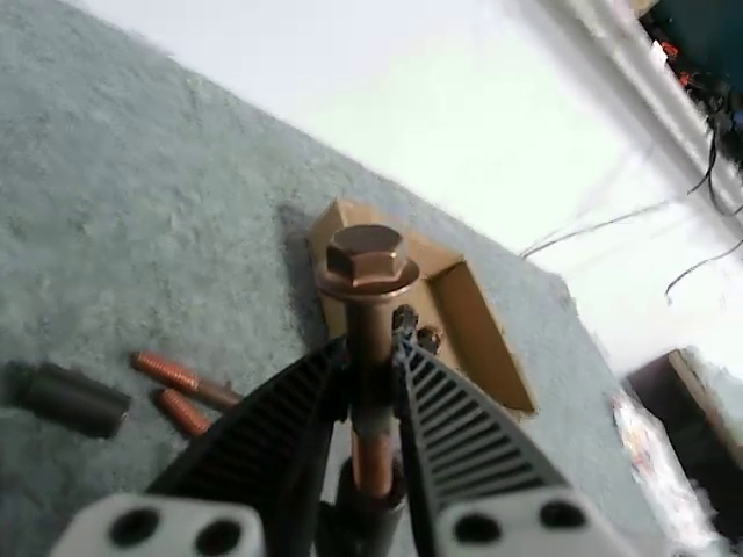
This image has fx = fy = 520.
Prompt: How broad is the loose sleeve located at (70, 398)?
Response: About 0.7 in across.

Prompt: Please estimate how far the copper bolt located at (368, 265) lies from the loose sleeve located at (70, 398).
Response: Close to 5.6 in.

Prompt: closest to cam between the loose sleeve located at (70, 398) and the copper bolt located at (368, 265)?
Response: It's the copper bolt.

